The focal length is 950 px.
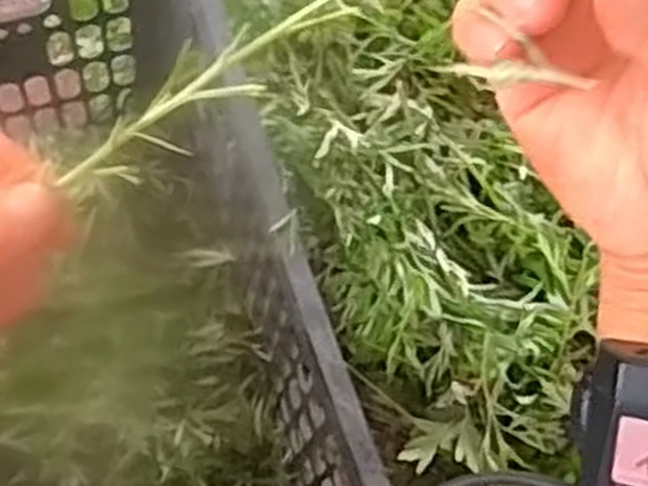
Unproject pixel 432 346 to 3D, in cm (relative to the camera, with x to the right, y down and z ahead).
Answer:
(8.4, 8.2, 76.1)

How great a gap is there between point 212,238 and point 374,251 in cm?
15.2

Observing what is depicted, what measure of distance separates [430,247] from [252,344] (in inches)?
6.46

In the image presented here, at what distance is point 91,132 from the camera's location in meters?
0.881

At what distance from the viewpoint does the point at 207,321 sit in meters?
0.769

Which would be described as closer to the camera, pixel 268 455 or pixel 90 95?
pixel 268 455

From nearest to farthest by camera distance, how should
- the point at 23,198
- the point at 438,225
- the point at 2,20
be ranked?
the point at 23,198 < the point at 2,20 < the point at 438,225

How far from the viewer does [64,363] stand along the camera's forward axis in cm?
68.8

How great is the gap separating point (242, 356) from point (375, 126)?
0.764 feet

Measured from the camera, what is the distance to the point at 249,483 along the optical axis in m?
0.746

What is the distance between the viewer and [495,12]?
0.908 ft

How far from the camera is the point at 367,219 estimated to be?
2.595ft

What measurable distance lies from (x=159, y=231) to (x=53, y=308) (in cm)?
13.8

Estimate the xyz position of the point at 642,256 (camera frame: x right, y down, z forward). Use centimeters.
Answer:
(9.8, 0.5, 31.2)

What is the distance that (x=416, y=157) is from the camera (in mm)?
817

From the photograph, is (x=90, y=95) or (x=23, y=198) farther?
(x=90, y=95)

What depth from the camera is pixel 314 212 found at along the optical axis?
2.728ft

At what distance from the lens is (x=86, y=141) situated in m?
0.880

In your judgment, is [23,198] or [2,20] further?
[2,20]

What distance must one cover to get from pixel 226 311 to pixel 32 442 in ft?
0.658

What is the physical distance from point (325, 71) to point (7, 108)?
28.8 cm

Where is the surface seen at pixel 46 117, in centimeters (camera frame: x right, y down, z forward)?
(-25.6, -11.6, 86.0)

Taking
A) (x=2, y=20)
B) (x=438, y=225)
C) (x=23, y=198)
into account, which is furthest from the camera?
(x=438, y=225)
